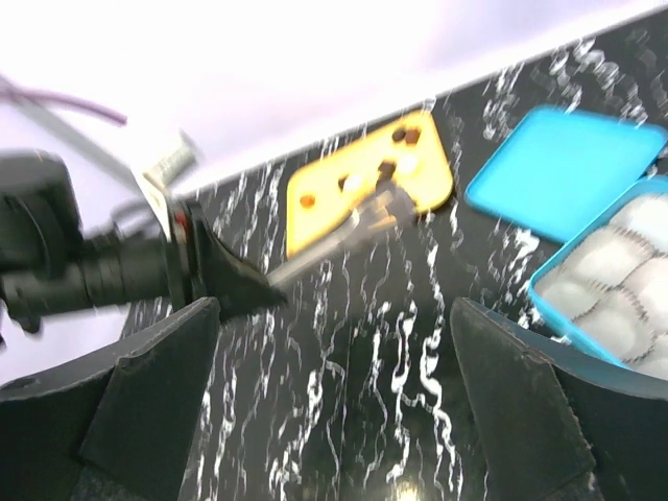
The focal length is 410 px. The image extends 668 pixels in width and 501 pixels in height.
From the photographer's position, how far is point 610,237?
0.448m

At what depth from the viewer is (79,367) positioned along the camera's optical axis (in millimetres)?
84

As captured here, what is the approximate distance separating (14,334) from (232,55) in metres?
0.675

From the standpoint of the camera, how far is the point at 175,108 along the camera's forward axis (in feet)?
2.833

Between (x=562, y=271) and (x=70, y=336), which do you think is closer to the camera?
(x=562, y=271)

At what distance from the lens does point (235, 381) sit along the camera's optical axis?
2.167 ft

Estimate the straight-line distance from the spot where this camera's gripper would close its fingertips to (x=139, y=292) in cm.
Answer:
22.0

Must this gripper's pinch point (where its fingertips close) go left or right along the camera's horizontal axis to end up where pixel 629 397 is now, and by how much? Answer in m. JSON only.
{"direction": "right", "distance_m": 0.044}

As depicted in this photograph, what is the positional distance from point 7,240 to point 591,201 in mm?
582

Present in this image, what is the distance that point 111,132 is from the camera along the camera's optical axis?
940 millimetres

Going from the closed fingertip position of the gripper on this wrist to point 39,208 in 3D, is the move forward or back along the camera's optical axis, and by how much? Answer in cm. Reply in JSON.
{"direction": "forward", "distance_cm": 10.0}

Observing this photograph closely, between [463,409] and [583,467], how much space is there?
1.411 feet

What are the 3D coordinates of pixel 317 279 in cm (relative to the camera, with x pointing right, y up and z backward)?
(-3.4, -4.0, -67.9)

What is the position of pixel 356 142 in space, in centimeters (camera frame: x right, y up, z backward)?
(3.6, 22.2, -80.6)

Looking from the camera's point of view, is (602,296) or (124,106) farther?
(124,106)

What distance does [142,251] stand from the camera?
30.8cm

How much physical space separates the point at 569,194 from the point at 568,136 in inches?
3.99

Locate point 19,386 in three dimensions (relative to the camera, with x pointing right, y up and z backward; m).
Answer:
(-0.057, -0.024, -0.072)

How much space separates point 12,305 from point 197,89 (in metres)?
0.660

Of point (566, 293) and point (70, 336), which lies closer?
point (566, 293)

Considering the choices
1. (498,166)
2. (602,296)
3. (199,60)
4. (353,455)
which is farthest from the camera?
(199,60)

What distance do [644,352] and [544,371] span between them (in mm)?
394

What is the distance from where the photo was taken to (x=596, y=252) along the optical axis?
17.76 inches

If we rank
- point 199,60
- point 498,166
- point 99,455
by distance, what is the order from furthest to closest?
point 199,60 > point 498,166 > point 99,455

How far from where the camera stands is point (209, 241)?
313mm

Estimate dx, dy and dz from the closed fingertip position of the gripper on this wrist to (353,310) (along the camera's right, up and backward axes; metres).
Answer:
(0.024, -0.063, -0.461)

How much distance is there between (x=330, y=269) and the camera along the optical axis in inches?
26.55
